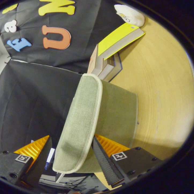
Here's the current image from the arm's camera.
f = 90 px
> If I'm looking through this camera, how far away is the green fabric wall located at 119,113? I need it in mm. Answer in a sentence.
I'd say 185 millimetres.
> Any idea how far the sage-green fabric lid located at 81,121 is from the green fabric wall located at 119,113? I need it in mm. Tell me briefly.
Best guess: 96 millimetres.
> Of the point at 136,96 and the sage-green fabric lid located at 81,121, which lies nearer to the camera? Answer in a sentence.
The sage-green fabric lid located at 81,121 is the nearer one.
> Taking 300 millimetres as the threshold, is the point at 69,43 beyond it from the camera?
yep
> How far into the scene is the point at 77,36, counting from the camera? I need it in mm. Answer in a sentence.
The depth is 521 millimetres.
> how much farther is the point at 21,48 compared to the point at 9,138
I need it in mm. Answer in a sentence.
That's about 92 millimetres.
> how far away is the point at 51,35 from the camera in this shot
I need it in mm. Answer in a sentence.
The point at 51,35 sits about 496 millimetres away.
